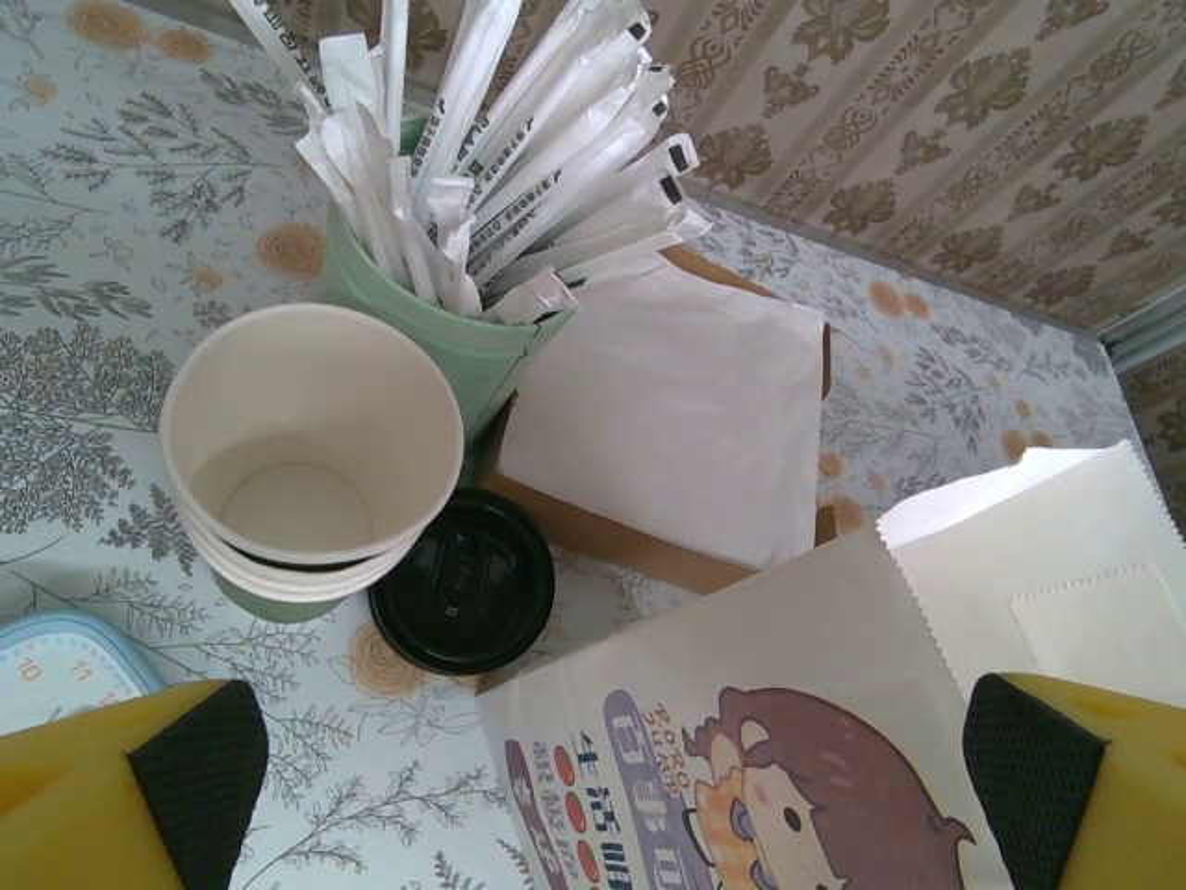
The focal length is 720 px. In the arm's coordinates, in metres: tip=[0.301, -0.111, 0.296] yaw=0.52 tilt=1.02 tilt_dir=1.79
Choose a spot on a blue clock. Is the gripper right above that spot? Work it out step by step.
Blue clock: at (67, 662)
Going straight down, the gripper lands at: (331, 802)
Gap right in the image ≈ -0.108 m
Gap up in the image ≈ 0.045 m
Image right, in the arm's axes = (cos(yaw), sin(yaw)) = (cos(0.52), sin(0.52)) = (0.868, 0.497)
Image up, in the arm's axes = (-sin(yaw), cos(yaw)) = (-0.497, 0.868)
Move = gap right * image right + gap up * image up = -0.108 * (0.868, 0.497) + 0.045 * (-0.497, 0.868) = (-0.116, -0.015) m
New position = tip + move = (0.301, -0.111) + (-0.116, -0.015) = (0.185, -0.126) m
Length of the move = sqrt((-0.116)^2 + (-0.015)^2) = 0.117 m
Lined up (within 0.02 m)? 0.117 >= 0.02, so no
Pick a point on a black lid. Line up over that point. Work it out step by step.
Black lid: at (464, 607)
Going straight down, the gripper lands at: (331, 802)
Gap right in the image ≈ 0.047 m
Gap up in the image ≈ 0.088 m
Image right, in the arm's axes = (cos(yaw), sin(yaw)) = (cos(0.52), sin(0.52)) = (0.868, 0.497)
Image up, in the arm's axes = (-sin(yaw), cos(yaw)) = (-0.497, 0.868)
Move = gap right * image right + gap up * image up = 0.047 * (0.868, 0.497) + 0.088 * (-0.497, 0.868) = (-0.003, 0.100) m
New position = tip + move = (0.301, -0.111) + (-0.003, 0.100) = (0.298, -0.011) m
Length of the move = sqrt((-0.003)^2 + 0.100^2) = 0.100 m
Lined up to begin with (within 0.02 m)? 0.100 >= 0.02, so no
